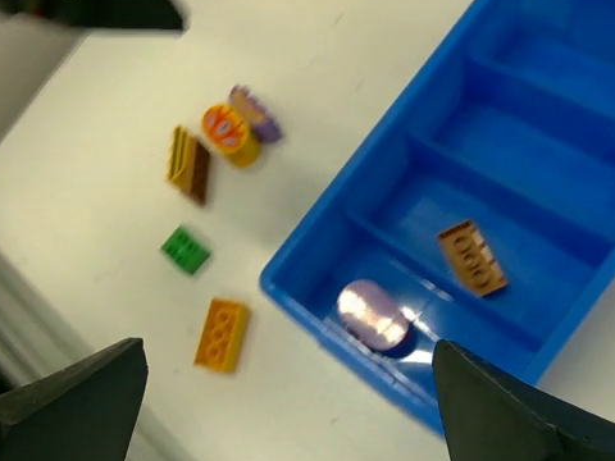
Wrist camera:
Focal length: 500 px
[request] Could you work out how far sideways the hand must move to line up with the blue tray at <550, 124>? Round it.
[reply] Right 20 cm
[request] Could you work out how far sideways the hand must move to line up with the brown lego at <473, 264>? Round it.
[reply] Right 14 cm
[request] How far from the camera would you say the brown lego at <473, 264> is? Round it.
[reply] 40 cm
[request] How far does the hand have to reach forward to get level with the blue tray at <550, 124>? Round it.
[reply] 29 cm
